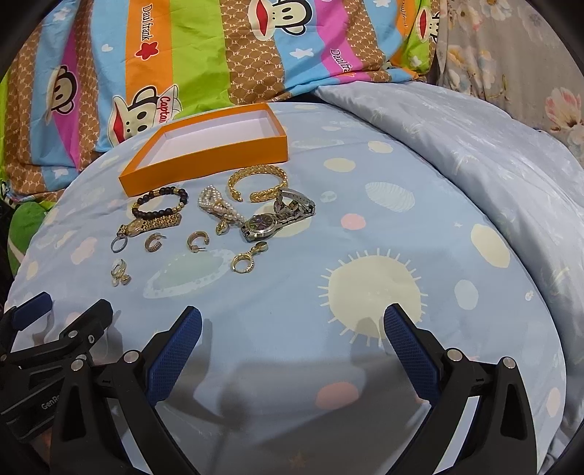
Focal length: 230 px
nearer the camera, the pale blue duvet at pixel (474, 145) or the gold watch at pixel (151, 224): the gold watch
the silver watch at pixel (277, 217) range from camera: 18 cm
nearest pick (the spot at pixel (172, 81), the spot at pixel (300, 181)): the spot at pixel (300, 181)
